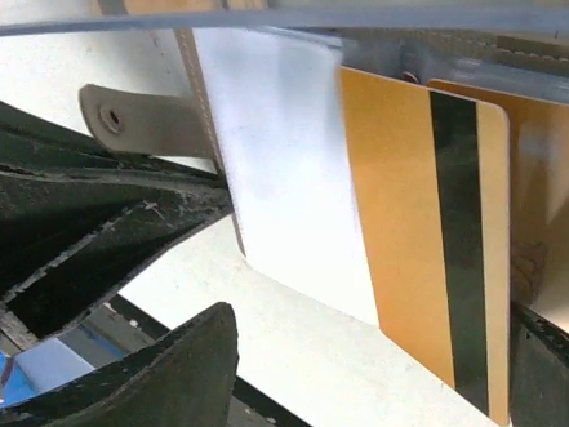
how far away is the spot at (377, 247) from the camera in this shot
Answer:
15.0 cm
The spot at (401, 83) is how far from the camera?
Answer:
11.6 cm
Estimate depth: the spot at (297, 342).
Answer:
24.4 cm
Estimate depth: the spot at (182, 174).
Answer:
19.3 cm
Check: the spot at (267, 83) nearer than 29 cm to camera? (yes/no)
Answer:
yes
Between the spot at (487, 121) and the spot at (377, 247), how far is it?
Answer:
5.7 cm
